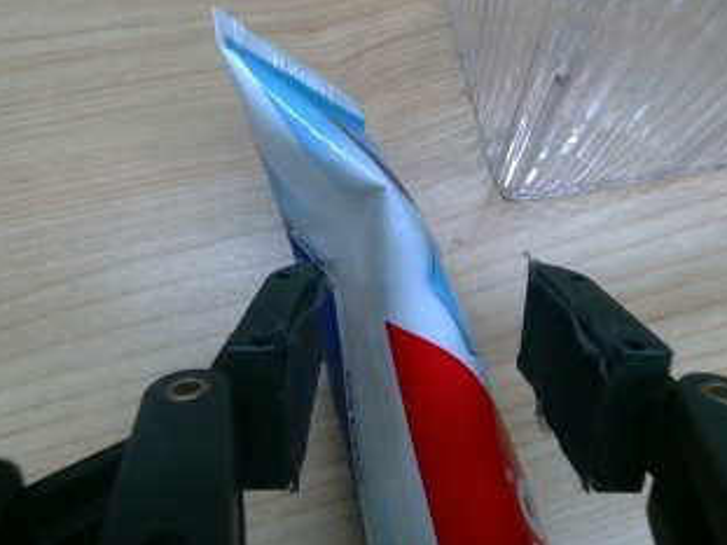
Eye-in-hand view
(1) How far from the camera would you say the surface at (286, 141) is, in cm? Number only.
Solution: 10.0
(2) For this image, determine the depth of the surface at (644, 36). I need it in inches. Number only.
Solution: 3.4
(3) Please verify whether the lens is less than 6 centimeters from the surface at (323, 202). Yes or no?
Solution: no
